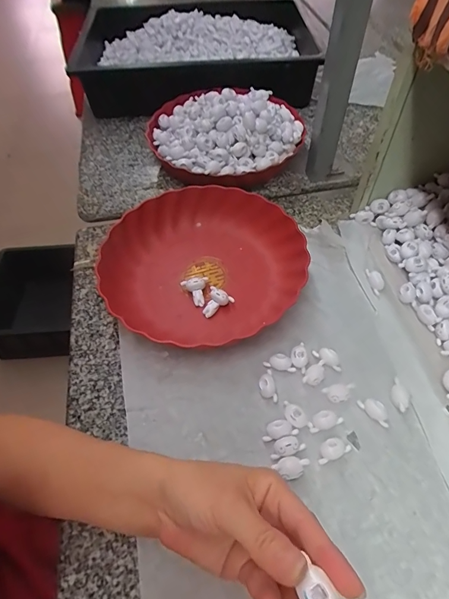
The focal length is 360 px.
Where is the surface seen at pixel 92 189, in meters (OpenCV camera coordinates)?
(-0.211, -0.175, 0.579)

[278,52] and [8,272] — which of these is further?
[8,272]

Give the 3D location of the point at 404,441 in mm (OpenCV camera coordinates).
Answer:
(172, 136, 347)

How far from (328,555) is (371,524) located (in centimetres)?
14.8

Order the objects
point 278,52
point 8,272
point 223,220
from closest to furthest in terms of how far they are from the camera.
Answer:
point 223,220 → point 278,52 → point 8,272

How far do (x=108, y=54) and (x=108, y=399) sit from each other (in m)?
0.785

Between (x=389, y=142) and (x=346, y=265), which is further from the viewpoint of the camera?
(x=346, y=265)

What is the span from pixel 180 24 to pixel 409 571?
0.950 meters

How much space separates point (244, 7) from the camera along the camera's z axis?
801 millimetres

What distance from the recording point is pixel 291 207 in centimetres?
55.3

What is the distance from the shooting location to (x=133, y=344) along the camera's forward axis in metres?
0.415

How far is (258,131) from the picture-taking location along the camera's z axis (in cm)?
53.5

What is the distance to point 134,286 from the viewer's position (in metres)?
0.457

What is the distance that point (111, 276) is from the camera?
0.435 metres

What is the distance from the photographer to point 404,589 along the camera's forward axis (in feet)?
0.937

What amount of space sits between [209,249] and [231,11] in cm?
63.8

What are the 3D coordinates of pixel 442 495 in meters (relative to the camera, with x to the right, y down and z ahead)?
(0.194, 0.175, 0.323)

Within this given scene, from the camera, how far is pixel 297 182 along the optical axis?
1.894 feet

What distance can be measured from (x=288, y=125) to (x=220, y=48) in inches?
12.25

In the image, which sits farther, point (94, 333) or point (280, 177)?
point (280, 177)

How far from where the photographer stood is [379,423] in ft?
1.166

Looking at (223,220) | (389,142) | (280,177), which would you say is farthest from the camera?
(280,177)

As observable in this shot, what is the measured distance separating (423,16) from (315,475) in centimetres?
41.6
